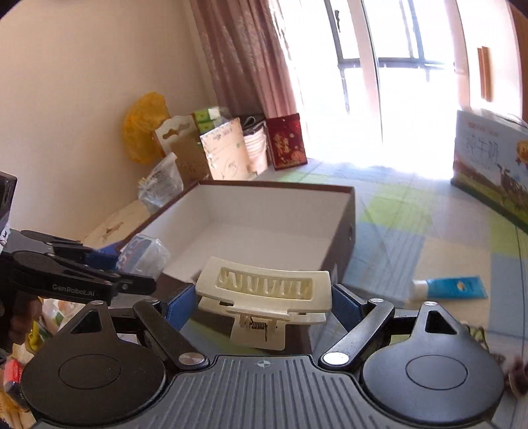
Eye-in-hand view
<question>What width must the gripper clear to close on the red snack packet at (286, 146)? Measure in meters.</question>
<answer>0.097 m</answer>
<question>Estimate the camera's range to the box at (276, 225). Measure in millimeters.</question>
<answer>485 mm</answer>
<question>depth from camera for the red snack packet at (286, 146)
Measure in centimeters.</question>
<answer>68.8 cm</answer>
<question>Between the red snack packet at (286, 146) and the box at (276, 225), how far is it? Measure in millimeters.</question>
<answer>311 mm</answer>
